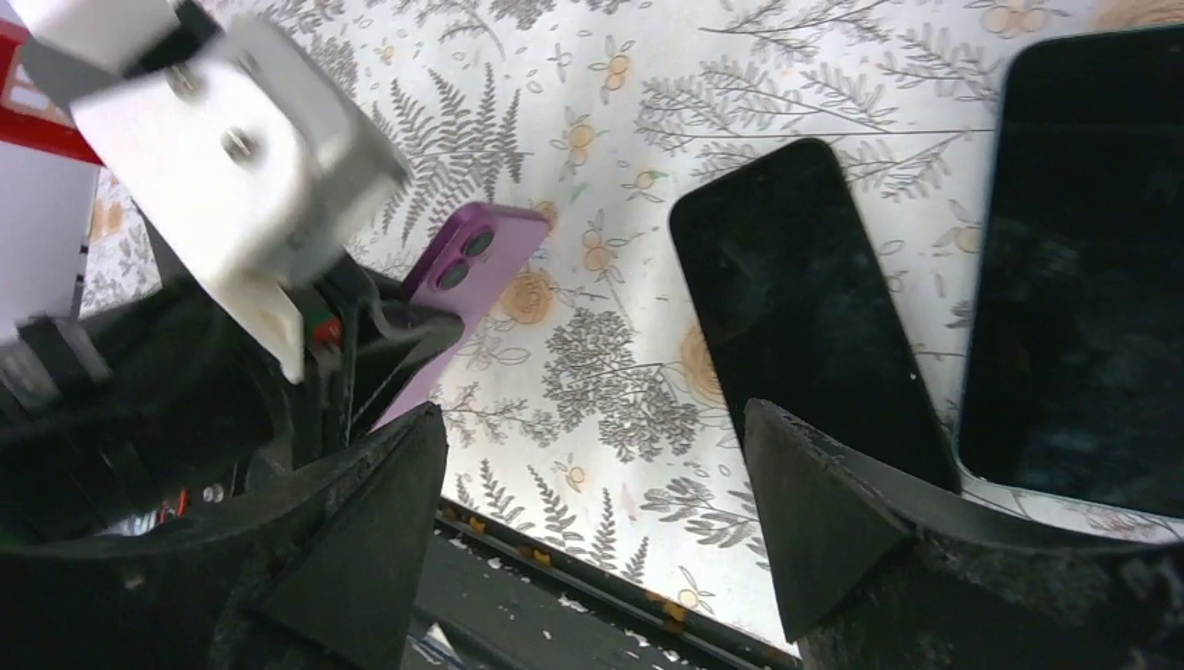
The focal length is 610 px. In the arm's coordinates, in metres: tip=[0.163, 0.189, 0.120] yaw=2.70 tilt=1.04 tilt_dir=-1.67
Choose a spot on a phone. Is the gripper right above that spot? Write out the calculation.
Phone: at (803, 334)
Spot straight below the gripper: (731, 402)
Gap right in the picture ≈ 0.029 m
Gap up in the picture ≈ 0.026 m
Picture right, in the arm's axes = (cos(yaw), sin(yaw)) = (cos(2.70), sin(2.70)) = (-0.904, 0.427)
Picture up, in the arm's axes = (-sin(yaw), cos(yaw)) = (-0.427, -0.904)
Move = gap right × picture right + gap up × picture up = 0.029 × (-0.904, 0.427) + 0.026 × (-0.427, -0.904) = (-0.037, -0.011) m
Target = tip + move = (0.163, 0.189) + (-0.037, -0.011) = (0.126, 0.178) m
Distance to move = √((-0.037)² + (-0.011)²) = 0.039 m
Lined up (within 0.02 m)? 0.039 ≥ 0.02, so no
